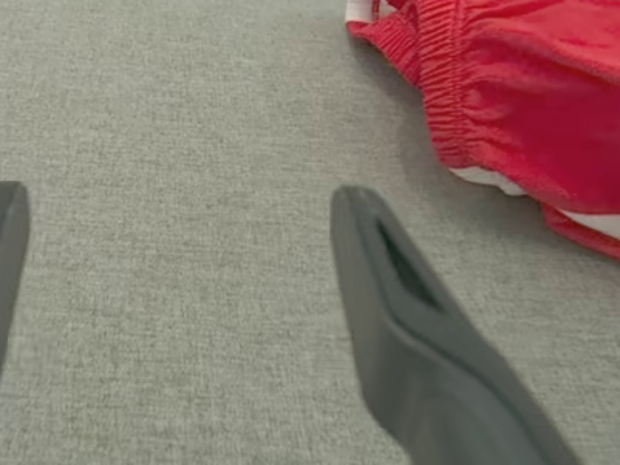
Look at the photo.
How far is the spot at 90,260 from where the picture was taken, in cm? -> 22.8 centimetres
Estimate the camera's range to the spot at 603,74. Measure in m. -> 0.234 metres
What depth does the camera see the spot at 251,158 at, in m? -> 0.281 metres
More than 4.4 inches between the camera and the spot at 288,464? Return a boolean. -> true
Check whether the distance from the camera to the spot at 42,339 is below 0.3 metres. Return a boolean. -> true
